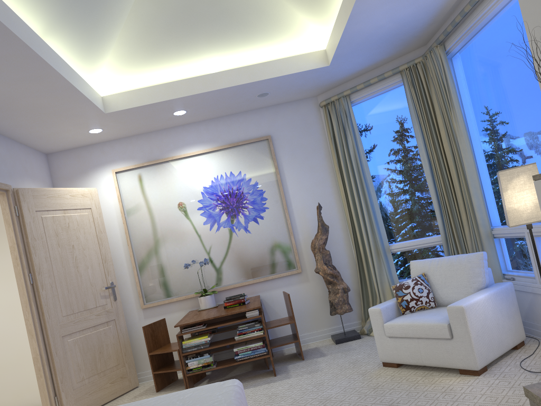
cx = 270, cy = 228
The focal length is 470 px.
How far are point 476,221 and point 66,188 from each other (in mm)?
3671

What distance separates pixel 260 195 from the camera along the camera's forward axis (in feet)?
16.0

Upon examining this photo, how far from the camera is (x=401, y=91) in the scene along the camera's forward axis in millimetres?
4413

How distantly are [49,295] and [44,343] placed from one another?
15.8 inches

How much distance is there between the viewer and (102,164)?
4845 mm

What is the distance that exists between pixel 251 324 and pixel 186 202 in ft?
5.14

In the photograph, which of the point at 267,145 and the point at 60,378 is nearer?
the point at 60,378

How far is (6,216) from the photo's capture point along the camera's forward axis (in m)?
3.87

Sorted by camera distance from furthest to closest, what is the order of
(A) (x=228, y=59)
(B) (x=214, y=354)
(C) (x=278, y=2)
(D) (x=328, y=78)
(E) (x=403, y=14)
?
(B) (x=214, y=354), (D) (x=328, y=78), (A) (x=228, y=59), (C) (x=278, y=2), (E) (x=403, y=14)

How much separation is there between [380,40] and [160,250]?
113 inches

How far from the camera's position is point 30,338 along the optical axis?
3.84 meters

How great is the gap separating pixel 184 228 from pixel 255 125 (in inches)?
51.6

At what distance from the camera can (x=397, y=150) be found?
14.8 ft

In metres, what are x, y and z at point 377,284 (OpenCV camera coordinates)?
(1.06, 0.56, 4.64)

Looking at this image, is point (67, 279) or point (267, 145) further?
point (267, 145)

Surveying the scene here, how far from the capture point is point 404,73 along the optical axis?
4238 millimetres

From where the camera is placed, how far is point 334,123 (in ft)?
15.6

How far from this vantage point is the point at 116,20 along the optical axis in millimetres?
3566

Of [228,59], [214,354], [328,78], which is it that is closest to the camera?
[228,59]

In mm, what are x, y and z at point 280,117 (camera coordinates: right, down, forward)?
(103, -1167, 4921)

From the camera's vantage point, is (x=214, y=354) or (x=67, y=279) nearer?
(x=67, y=279)

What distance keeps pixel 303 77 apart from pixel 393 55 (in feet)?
2.74

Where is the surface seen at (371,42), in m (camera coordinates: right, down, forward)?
(0.82, -1.50, 3.79)
